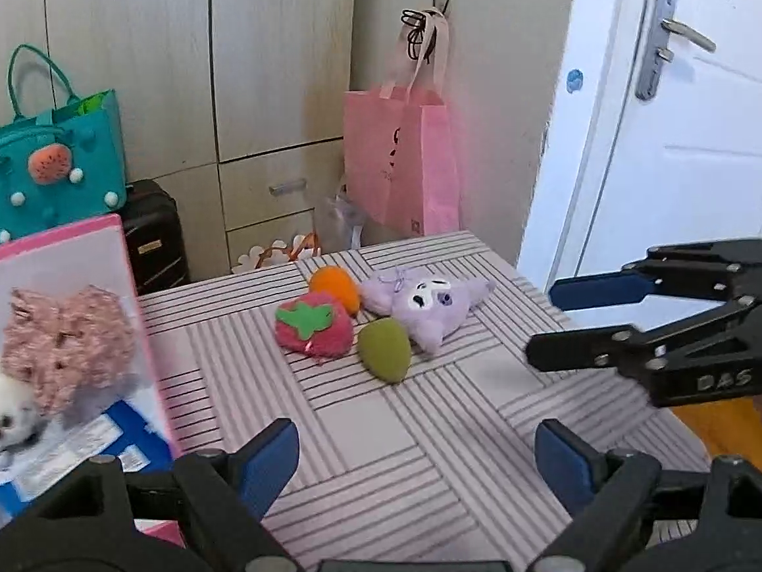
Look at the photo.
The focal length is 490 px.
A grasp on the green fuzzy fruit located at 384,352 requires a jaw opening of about 4.1 centimeters.
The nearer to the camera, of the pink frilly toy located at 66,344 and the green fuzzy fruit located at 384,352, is the pink frilly toy.
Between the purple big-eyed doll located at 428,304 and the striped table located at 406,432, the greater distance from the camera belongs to the purple big-eyed doll.
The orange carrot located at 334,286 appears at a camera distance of 43.1 centimeters.
